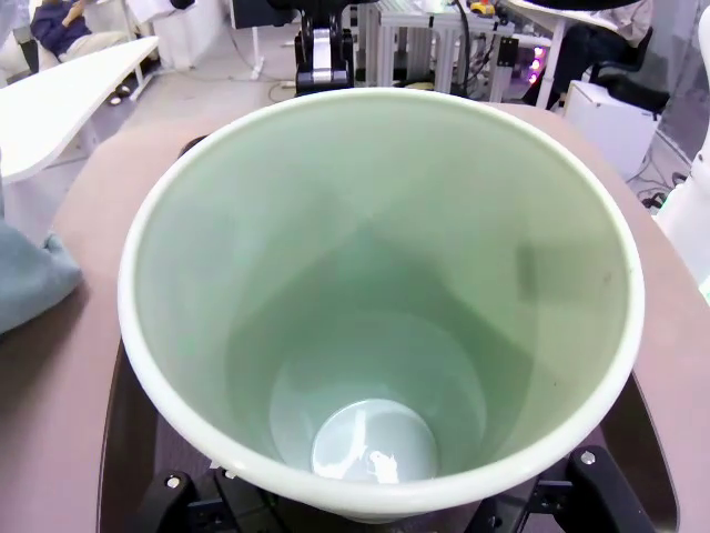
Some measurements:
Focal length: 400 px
**Relative to the camera, is the point at <123, 71> farther off than the point at <407, 160>? Yes or no?**
yes

**Would the point at <188, 62> be farther from the viewpoint than the point at <466, 179>? Yes or no?**
yes

**The point at <526, 92> is further than the point at <324, 436> by how much?**
roughly 231.1 cm

**Tell me the distance from the camera to the point at <383, 450>.**
roughly 18.0 cm

**How far from the point at <466, 179> is the point at <123, 71>?**
roughly 87.5 cm

